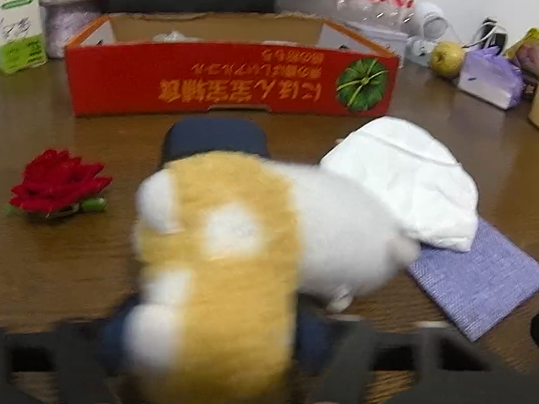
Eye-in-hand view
Would a right-to-left scan of this photo reach the red artificial rose at 57,180 before the plush hamster?
Answer:
No.
If a sonar at the camera pinged, whose echo would come back first, the red artificial rose at 57,180 or the plush hamster?
Answer:
The plush hamster.
If a robot cleared objects in order of distance from the camera, farthest first, would the plush hamster be cleared before the red artificial rose at 57,180?
Answer:
No.
For someone facing the camera, would it be right to tell them the red artificial rose at 57,180 is on their left compared to the plush hamster?
Answer:
No.
